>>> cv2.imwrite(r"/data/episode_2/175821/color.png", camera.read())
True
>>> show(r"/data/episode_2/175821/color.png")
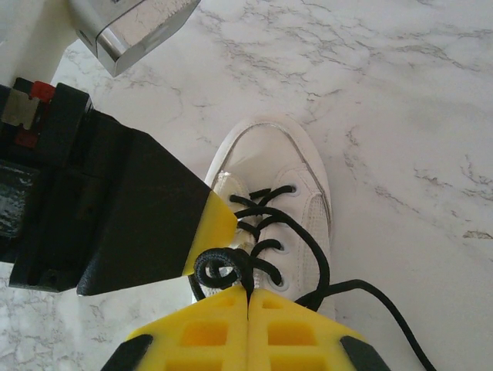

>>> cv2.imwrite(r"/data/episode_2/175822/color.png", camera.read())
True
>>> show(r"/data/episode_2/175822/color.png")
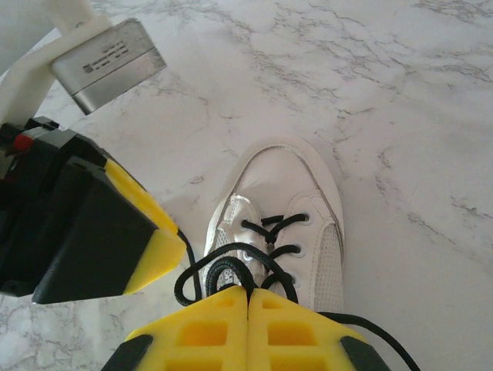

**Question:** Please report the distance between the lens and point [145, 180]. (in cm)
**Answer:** 28.4 centimeters.

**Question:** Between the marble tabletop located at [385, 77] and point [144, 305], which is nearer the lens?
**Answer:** Point [144, 305].

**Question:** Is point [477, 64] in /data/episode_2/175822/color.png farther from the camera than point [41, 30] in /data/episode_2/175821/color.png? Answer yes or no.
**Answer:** Yes.

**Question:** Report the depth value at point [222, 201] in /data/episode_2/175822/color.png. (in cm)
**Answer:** 19.5 centimeters.

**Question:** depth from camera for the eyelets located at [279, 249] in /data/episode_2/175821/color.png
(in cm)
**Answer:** 14.4 centimeters.

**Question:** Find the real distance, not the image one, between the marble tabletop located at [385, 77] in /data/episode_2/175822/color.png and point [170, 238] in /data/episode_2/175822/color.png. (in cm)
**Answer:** 22.9 centimeters.

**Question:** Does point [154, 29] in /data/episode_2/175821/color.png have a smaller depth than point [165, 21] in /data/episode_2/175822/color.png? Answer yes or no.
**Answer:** Yes.

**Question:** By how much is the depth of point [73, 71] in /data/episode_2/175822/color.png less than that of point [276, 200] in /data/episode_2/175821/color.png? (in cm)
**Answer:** 4.2 centimeters.

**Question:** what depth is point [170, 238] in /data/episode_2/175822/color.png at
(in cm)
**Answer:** 14.8 centimeters.

